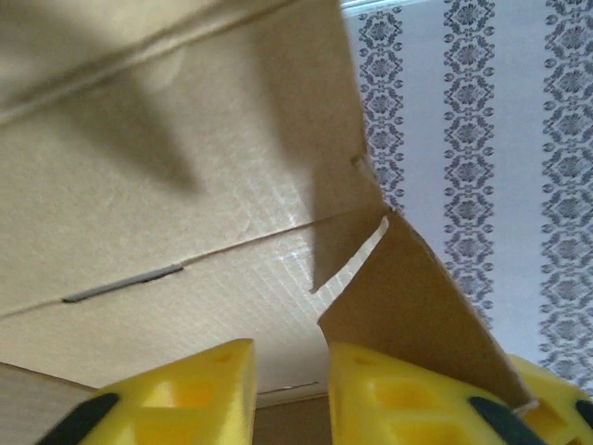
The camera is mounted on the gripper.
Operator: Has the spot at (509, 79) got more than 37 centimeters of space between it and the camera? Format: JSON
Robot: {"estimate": true}
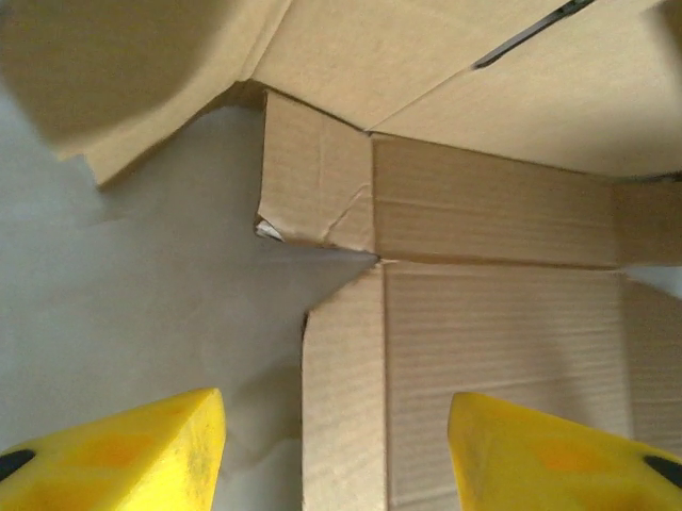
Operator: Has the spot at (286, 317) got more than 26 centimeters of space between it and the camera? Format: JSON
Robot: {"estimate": false}
